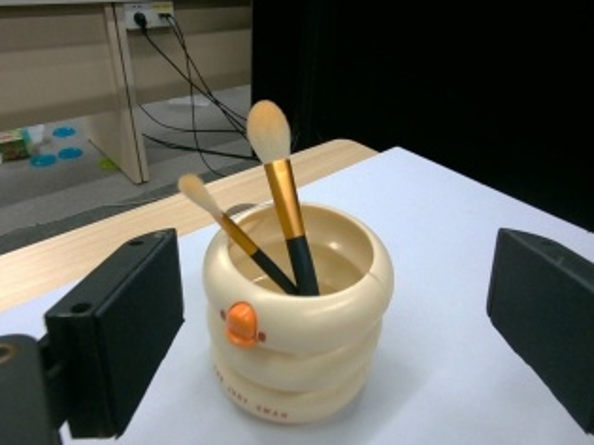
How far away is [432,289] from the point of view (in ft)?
1.106

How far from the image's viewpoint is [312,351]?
19.0cm

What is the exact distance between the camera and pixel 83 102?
1.407 m

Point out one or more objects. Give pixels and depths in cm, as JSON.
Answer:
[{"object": "cup", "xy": [300, 317], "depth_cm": 18.0}]

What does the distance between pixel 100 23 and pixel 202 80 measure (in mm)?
410

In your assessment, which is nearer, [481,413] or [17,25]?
[481,413]

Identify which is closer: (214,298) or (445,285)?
(214,298)

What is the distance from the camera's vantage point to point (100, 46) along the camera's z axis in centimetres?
134.3

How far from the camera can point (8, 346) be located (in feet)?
0.201

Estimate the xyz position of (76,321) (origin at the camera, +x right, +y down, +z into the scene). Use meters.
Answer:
(-0.034, 0.015, 0.064)

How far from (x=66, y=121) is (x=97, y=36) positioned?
98.0cm

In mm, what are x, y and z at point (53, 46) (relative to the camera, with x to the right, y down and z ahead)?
(-752, -545, 1260)

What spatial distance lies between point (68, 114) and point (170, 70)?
0.387 meters

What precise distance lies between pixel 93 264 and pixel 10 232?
1312mm

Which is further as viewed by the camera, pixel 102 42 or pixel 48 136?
pixel 48 136

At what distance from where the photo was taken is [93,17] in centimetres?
128.5

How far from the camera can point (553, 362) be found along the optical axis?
0.257 feet

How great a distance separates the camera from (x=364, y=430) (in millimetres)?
237
